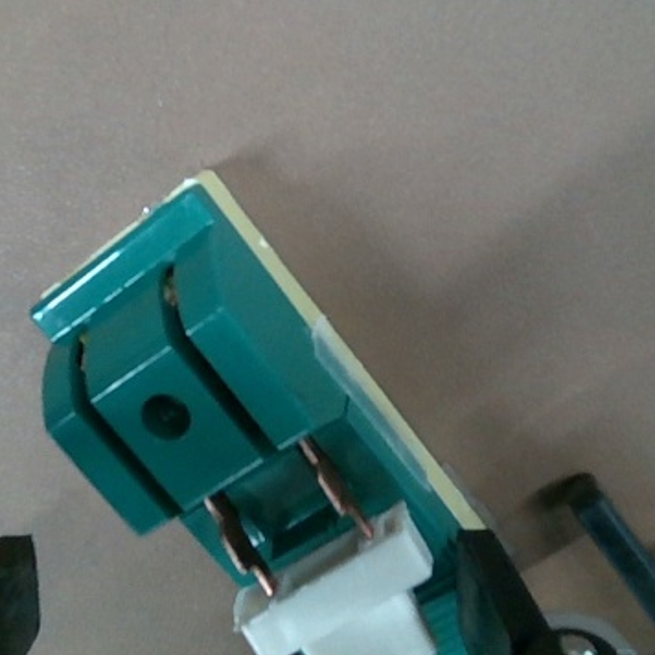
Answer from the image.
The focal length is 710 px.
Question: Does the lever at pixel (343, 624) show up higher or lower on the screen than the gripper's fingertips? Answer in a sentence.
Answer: The lever at pixel (343, 624) is lower in the image.

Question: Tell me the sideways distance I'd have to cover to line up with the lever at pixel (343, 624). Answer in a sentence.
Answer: To be in line with the lever at pixel (343, 624), the fingertips should slide 20 millimeters to the right.

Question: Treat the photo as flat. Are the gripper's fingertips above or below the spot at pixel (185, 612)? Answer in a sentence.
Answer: The gripper's fingertips appear above the spot at pixel (185, 612) in the photo.

